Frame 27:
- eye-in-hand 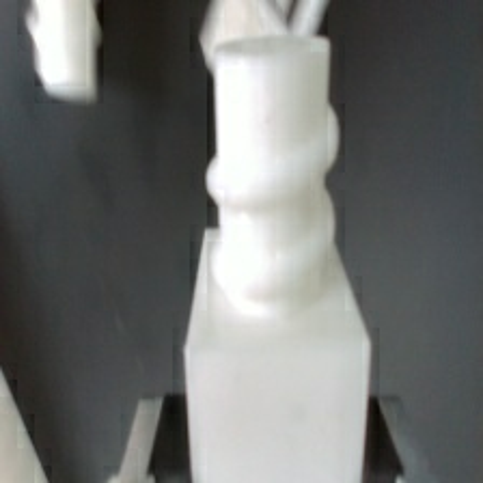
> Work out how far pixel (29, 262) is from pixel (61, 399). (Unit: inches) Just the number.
1.8
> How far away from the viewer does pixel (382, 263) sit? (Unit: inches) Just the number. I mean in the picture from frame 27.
6.8
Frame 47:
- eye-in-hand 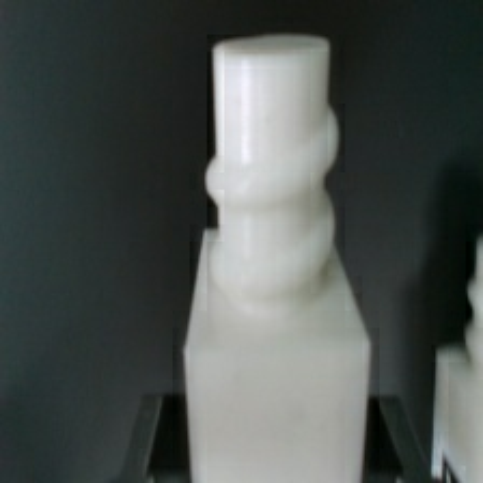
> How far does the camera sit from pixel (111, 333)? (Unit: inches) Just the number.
6.2
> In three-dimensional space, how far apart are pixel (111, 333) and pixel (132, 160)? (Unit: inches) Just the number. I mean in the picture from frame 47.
1.8
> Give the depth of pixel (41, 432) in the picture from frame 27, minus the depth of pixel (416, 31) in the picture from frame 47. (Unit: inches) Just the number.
1.6
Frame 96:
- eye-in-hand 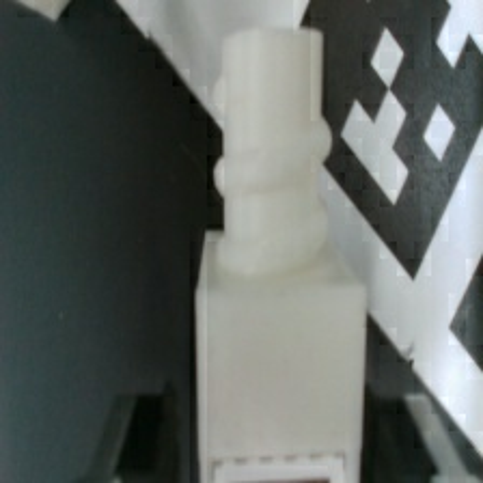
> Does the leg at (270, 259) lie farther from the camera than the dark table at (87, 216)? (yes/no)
No
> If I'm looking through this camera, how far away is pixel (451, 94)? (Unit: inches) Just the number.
3.4
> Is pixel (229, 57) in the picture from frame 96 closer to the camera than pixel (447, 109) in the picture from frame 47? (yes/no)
Yes
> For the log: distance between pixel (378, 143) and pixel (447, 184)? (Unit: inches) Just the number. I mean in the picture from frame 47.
1.5
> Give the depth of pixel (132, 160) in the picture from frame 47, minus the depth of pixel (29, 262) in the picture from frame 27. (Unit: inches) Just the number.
-1.0
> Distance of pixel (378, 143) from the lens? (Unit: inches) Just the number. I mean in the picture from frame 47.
6.2
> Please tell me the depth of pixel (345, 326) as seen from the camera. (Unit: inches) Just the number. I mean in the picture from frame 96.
2.3
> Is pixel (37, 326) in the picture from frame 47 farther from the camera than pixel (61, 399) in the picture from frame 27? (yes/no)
No
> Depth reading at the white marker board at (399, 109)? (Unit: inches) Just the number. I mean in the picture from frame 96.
3.4
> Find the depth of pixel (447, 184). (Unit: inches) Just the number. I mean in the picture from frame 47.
6.4
